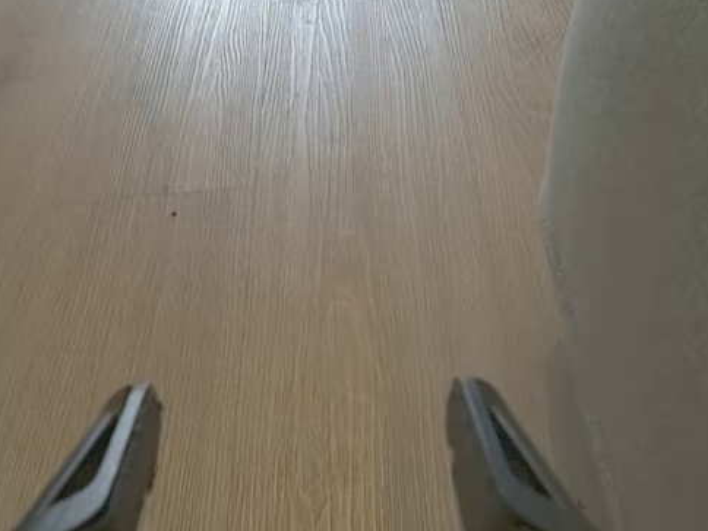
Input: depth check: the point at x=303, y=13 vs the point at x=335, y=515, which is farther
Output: the point at x=303, y=13
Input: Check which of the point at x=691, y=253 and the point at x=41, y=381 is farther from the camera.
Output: the point at x=41, y=381
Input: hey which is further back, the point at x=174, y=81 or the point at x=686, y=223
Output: the point at x=174, y=81
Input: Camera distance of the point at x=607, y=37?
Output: 269 mm
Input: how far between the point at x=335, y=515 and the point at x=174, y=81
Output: 467 mm
